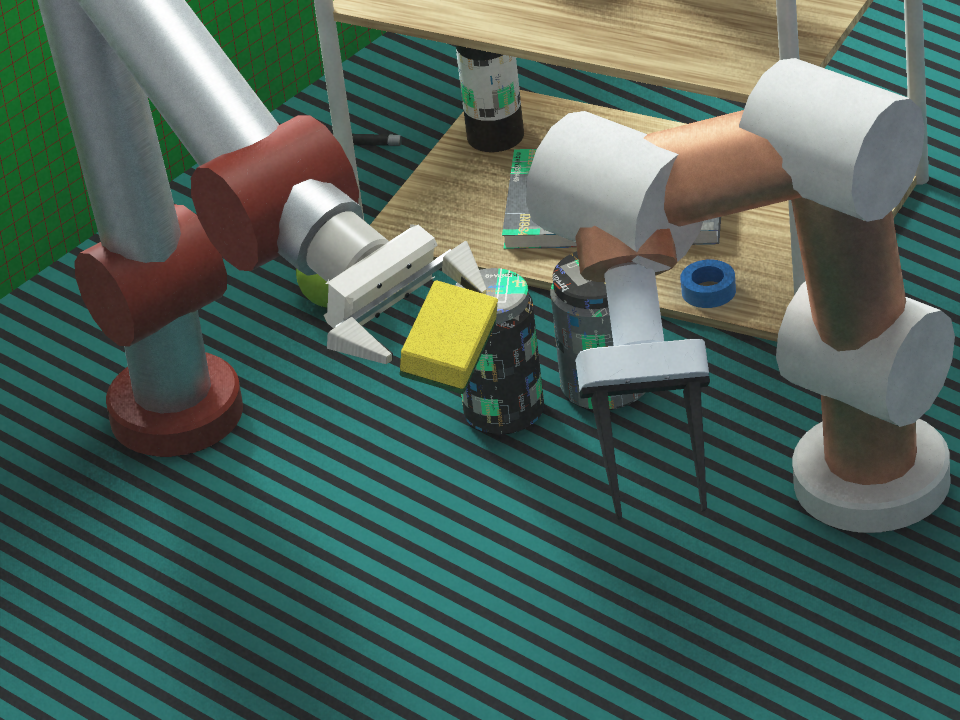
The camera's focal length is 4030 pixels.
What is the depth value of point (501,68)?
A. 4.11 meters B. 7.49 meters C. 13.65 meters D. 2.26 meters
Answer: A
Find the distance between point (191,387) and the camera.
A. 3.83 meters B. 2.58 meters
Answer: A
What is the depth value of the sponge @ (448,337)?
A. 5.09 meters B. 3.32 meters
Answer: B
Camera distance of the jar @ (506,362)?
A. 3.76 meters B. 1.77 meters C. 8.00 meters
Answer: A
